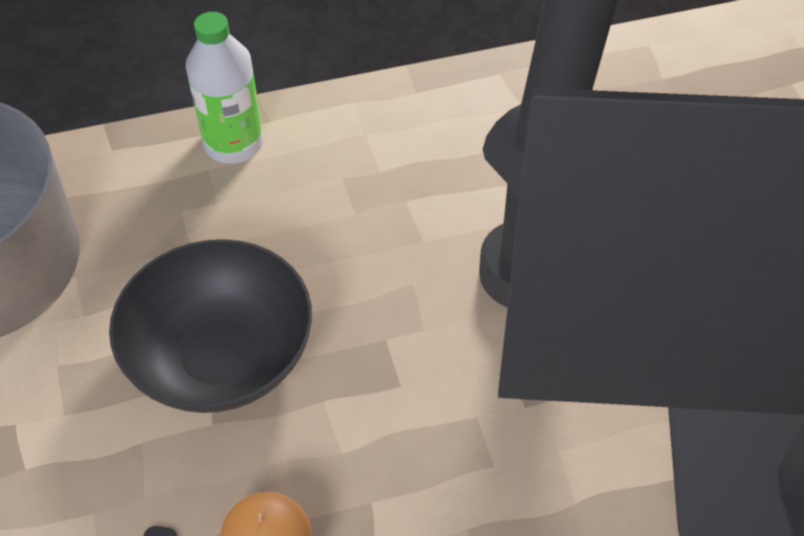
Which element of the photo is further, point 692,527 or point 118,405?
point 118,405

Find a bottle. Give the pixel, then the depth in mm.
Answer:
[224, 92], 1061 mm

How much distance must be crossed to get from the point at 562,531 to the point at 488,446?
9.3 cm

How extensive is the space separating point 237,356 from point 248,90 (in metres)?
0.26

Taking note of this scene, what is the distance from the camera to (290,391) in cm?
98.0

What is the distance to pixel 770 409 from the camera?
84.9 centimetres

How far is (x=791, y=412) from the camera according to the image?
0.85 meters

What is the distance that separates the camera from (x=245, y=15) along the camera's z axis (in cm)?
259.7

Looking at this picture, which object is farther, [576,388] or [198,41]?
[198,41]

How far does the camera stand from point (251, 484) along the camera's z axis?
0.93 meters

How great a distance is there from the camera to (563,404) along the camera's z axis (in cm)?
97.0

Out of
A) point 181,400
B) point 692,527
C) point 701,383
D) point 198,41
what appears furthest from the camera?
point 198,41

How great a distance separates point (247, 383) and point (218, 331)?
0.209 feet

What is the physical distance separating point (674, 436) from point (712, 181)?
1.144 ft

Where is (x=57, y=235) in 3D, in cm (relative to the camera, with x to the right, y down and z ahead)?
(-30.7, -2.9, 100.7)

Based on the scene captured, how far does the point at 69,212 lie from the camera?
3.422 ft

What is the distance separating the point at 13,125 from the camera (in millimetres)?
1045

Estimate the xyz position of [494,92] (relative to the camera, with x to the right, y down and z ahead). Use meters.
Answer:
(0.098, -0.185, 1.195)
